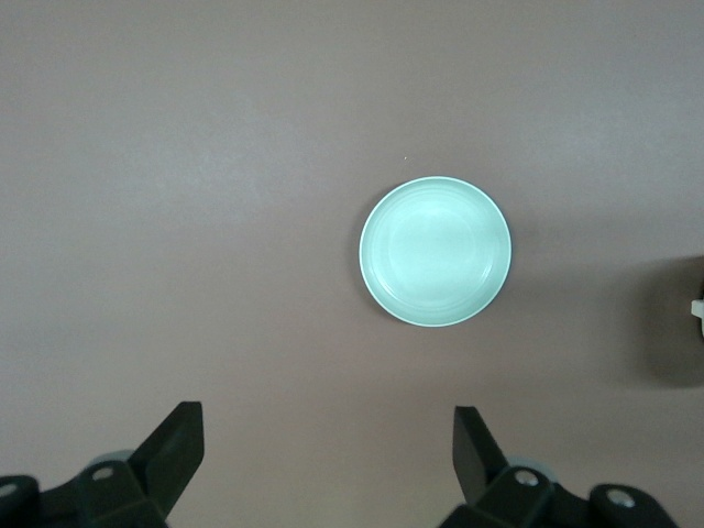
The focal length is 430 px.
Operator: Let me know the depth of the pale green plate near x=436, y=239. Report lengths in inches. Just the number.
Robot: 21
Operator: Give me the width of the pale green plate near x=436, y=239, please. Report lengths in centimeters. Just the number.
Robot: 18
